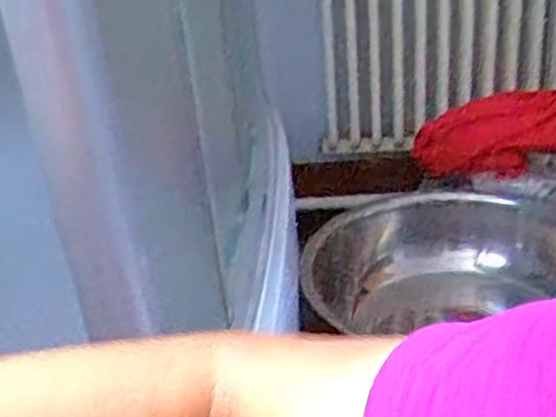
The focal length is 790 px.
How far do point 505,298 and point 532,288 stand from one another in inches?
1.92

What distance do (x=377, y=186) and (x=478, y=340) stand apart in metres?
1.381

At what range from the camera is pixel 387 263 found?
134.5 centimetres

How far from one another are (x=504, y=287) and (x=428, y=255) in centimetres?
14.2

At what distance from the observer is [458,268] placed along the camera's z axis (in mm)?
1387

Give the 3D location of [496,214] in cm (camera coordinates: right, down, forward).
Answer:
(38.8, 1.2, 138.6)

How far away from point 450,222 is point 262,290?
0.391 m

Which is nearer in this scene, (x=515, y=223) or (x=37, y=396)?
(x=37, y=396)

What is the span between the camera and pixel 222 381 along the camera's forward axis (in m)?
0.374

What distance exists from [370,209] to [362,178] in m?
0.259

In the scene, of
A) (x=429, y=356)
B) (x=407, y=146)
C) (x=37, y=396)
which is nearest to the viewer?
(x=429, y=356)

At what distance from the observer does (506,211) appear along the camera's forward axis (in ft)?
4.522

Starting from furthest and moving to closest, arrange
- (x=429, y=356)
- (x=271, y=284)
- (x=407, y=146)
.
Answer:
1. (x=407, y=146)
2. (x=271, y=284)
3. (x=429, y=356)

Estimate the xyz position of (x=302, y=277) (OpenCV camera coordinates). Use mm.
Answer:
(40, 112, 1271)

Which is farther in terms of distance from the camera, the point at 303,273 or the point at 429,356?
the point at 303,273

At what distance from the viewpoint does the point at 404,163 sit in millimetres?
1620

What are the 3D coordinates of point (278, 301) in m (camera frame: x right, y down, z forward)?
(0.002, 0.147, 1.239)

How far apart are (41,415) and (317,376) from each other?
12.8 centimetres

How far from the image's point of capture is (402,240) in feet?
4.456

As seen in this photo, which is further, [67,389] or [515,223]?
[515,223]

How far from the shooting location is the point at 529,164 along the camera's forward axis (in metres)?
1.412

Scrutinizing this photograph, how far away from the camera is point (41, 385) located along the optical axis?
37.1 cm

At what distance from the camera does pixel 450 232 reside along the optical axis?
1388mm
